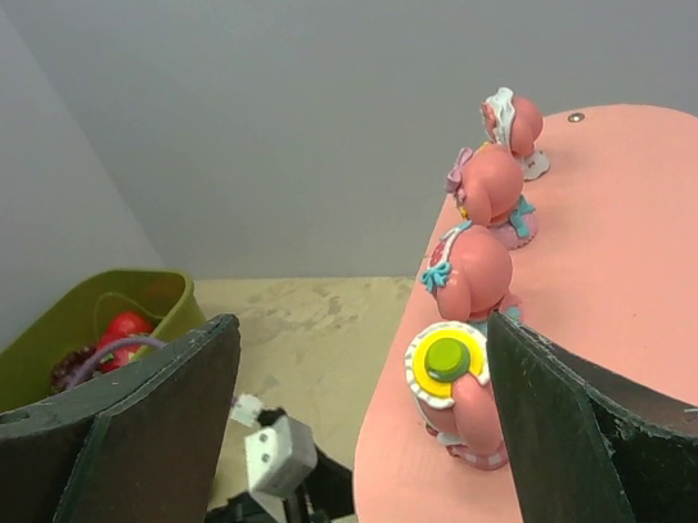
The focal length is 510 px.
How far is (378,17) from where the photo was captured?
2.073 ft

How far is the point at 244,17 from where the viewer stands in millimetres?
693

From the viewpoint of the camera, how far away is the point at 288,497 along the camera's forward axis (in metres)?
0.359

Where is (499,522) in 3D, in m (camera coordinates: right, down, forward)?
(0.056, 0.097, 0.185)

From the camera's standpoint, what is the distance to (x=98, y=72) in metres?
0.839

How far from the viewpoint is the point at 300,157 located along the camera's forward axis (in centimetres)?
81.1

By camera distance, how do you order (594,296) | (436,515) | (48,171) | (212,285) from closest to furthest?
(436,515) < (594,296) < (48,171) < (212,285)

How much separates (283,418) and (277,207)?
22.69 inches

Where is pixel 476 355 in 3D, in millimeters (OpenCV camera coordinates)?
(45, 33, 178)

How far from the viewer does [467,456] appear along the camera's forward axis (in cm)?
20.2

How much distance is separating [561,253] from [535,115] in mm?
104

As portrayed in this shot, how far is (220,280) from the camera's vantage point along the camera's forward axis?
1.063 m

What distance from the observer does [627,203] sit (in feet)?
0.975

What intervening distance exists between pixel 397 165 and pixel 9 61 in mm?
654

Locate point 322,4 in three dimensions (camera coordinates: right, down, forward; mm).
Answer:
(-34, -328, 645)

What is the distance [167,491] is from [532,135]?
0.309m

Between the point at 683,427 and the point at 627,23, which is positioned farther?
the point at 627,23

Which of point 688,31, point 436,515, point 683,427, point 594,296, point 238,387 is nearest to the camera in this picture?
point 683,427

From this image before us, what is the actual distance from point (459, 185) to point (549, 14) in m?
0.402

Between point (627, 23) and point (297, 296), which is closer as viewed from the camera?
point (627, 23)

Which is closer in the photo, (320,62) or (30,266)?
(320,62)

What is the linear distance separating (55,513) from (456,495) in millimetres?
168

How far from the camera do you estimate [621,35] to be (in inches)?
21.75
